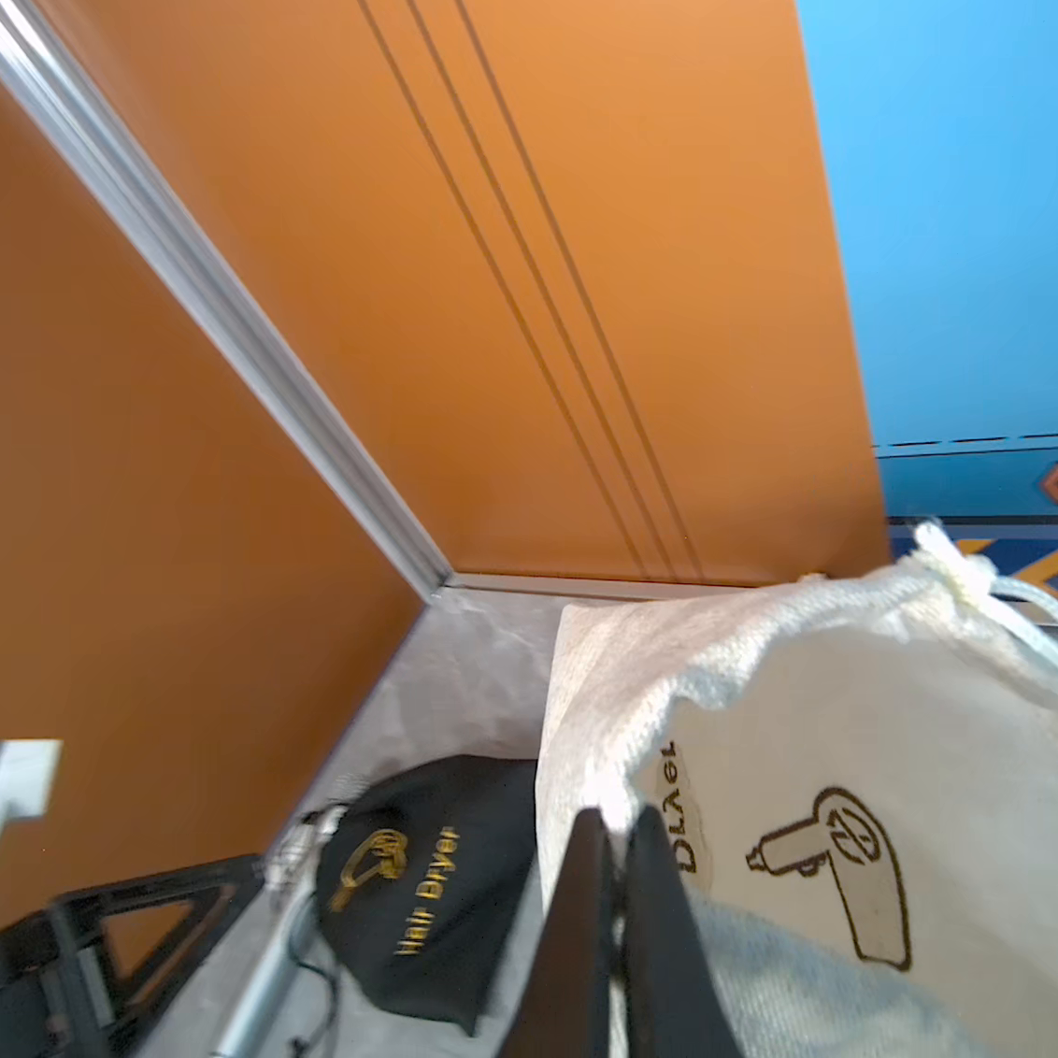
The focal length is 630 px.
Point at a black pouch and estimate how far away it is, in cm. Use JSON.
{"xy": [424, 864], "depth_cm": 49.6}
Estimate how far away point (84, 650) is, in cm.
57.0
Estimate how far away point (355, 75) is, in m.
0.466
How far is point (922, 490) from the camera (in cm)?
52.3
